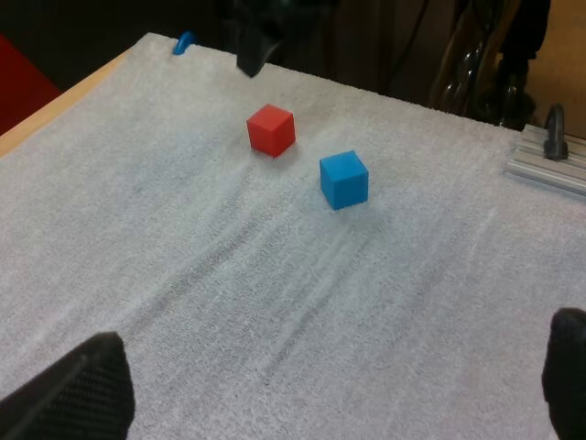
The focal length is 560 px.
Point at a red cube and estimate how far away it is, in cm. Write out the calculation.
Location: (271, 127)
Endpoints: (248, 120), (294, 140)
Size in pixels = √((294 − 248)² + (140 − 120)²) = 50 px
Physical size ≈ 6.0 cm
Depth = focal length × physical size / size in pixels = 560 × 6.0 / 50 = 67.2 cm
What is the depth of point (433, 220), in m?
0.571
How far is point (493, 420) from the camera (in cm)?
42.5
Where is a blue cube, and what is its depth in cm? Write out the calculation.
Location: (344, 174)
Endpoints: (337, 155), (352, 204)
Size in pixels = √((352 − 337)² + (204 − 155)²) = 51 px
Physical size ≈ 5.4 cm
Depth = focal length × physical size / size in pixels = 560 × 5.4 / 51 = 59.3 cm
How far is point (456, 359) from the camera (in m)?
0.461
